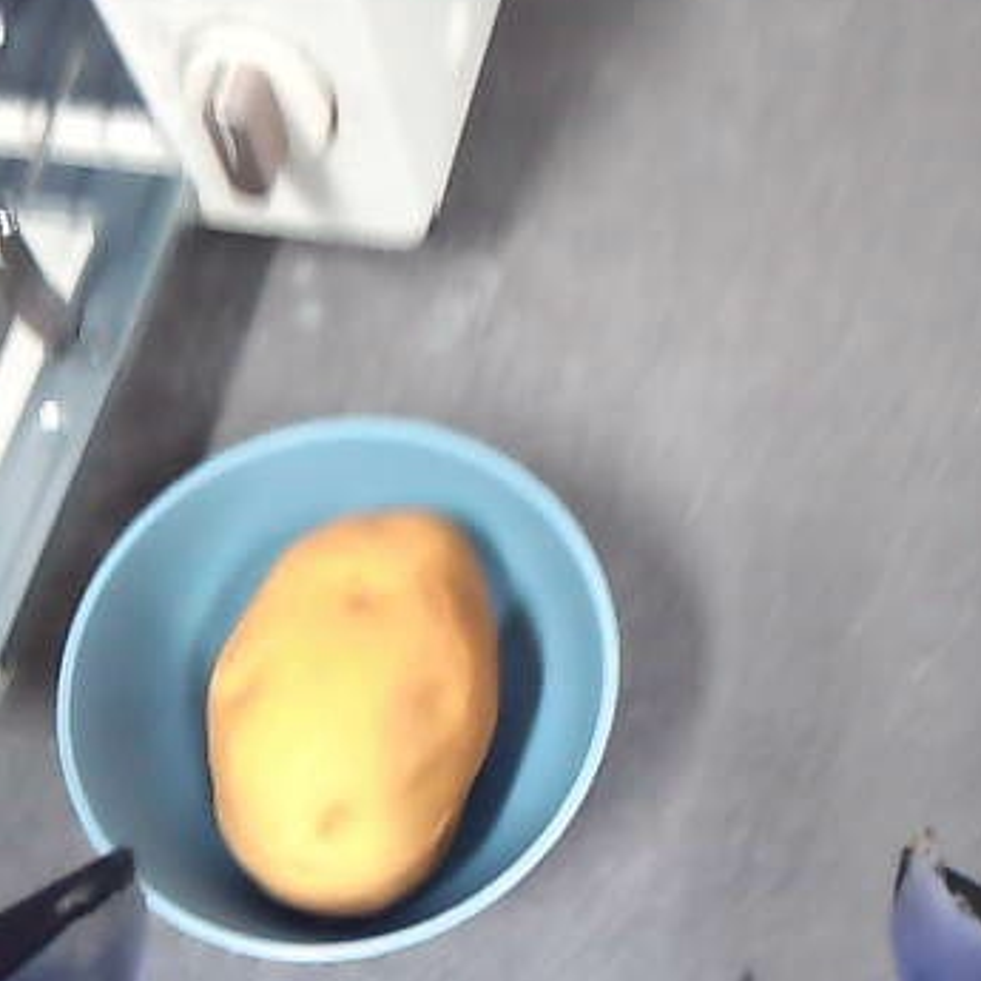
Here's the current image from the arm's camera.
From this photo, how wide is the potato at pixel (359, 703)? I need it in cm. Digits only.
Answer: 6.4
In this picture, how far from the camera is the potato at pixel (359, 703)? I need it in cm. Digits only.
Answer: 26.7
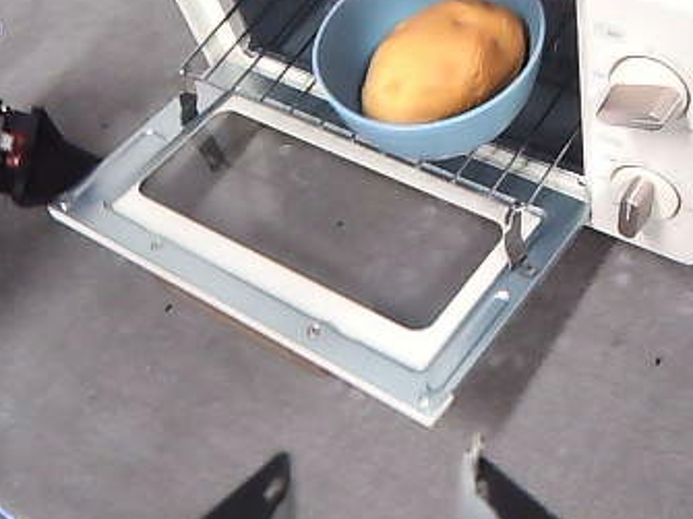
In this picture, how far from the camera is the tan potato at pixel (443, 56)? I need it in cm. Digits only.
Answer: 46.3
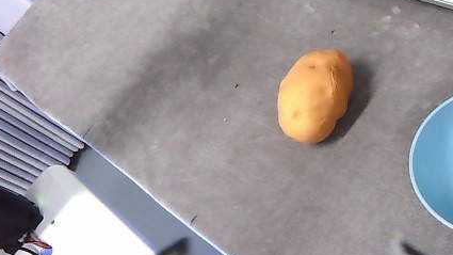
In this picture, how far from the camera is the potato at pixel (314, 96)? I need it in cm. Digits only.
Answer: 42.9
